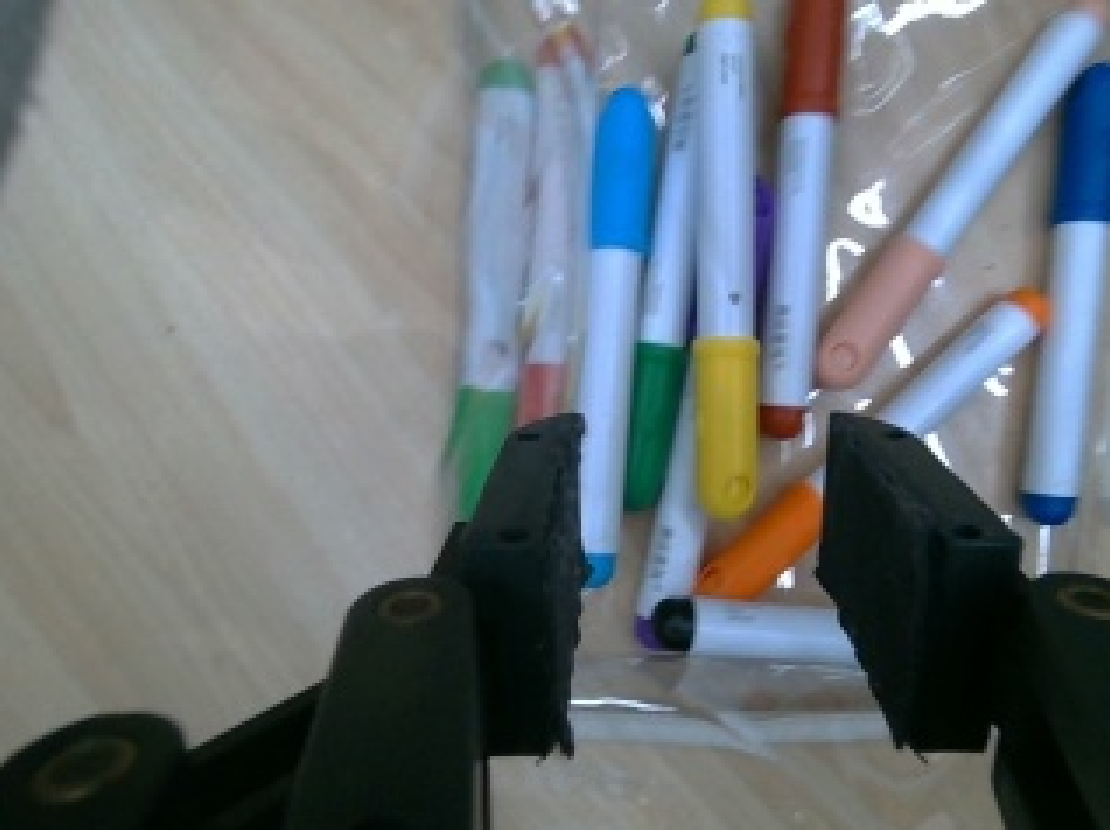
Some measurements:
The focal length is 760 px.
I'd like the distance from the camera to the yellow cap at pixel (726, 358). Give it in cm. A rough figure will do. The camera is 20cm from the yellow cap at pixel (726, 358).
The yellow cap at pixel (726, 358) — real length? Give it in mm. I make the yellow cap at pixel (726, 358) about 47mm.
